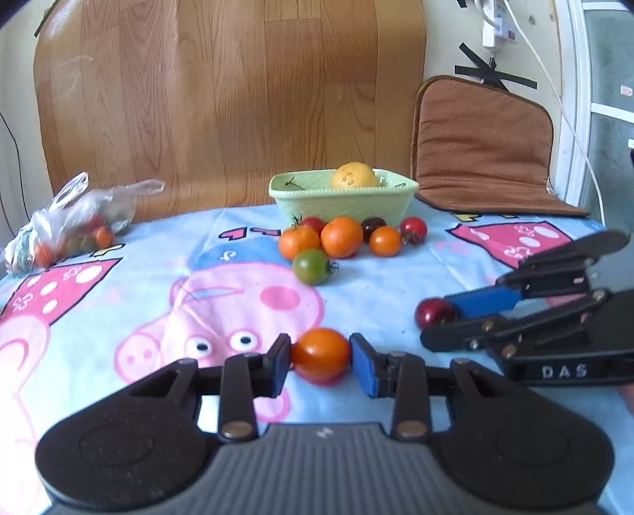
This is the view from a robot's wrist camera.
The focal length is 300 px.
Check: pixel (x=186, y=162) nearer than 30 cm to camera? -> no
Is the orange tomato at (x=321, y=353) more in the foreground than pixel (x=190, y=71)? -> yes
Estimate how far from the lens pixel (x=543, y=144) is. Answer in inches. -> 19.2 in
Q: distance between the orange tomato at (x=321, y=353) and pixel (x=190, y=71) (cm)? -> 48.1 cm
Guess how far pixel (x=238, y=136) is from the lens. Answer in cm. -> 44.0 cm
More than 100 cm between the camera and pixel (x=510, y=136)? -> no
